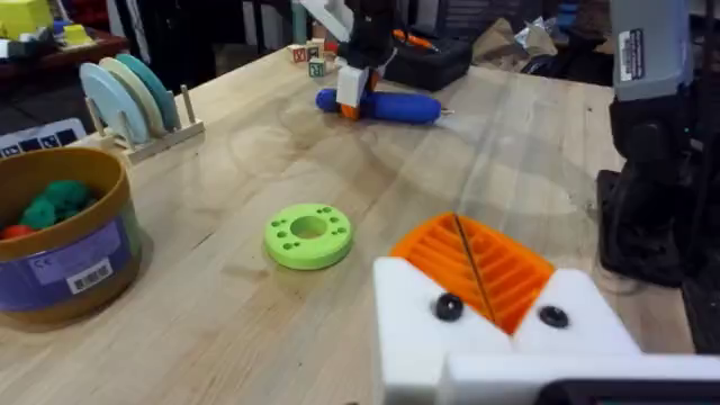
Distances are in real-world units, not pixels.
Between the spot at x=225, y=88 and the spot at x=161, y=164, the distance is 0.291m.
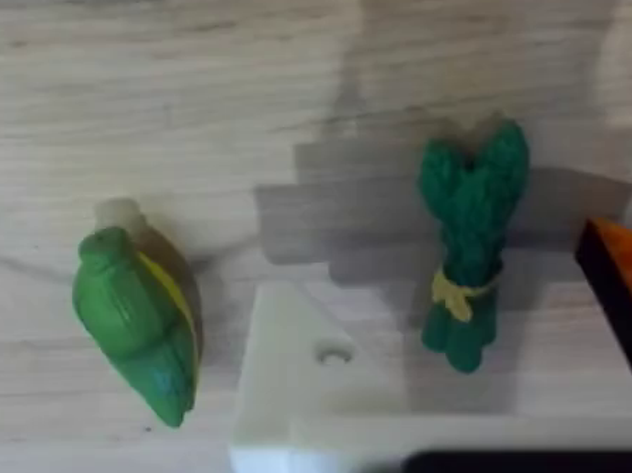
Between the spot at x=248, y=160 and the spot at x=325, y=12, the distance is 0.048m.
